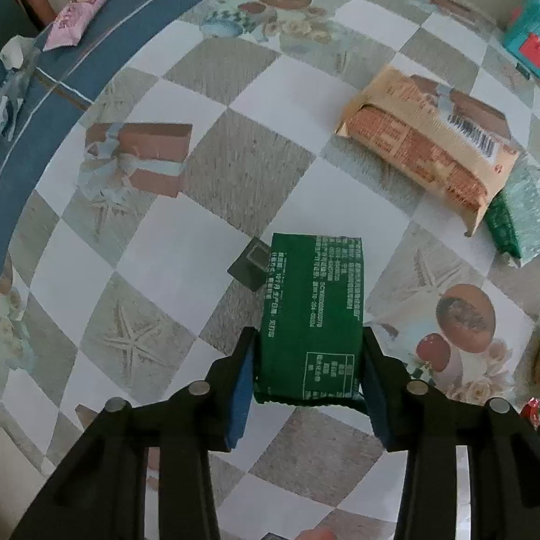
From the camera's own point of view, is the beige cracker pack toward its right or left?
Answer:
Right.
Which sits closer to the frame's left border: the beige cracker pack or the light green packet seen at x=524, y=217?
Answer:
The beige cracker pack.
If this image were projected onto a thin translucent screen, which side of the dark green snack packet seen at x=313, y=319 would the light green packet seen at x=524, y=217 seem to be on, left or right, to someone standing beside the projector?
Answer:
Right.
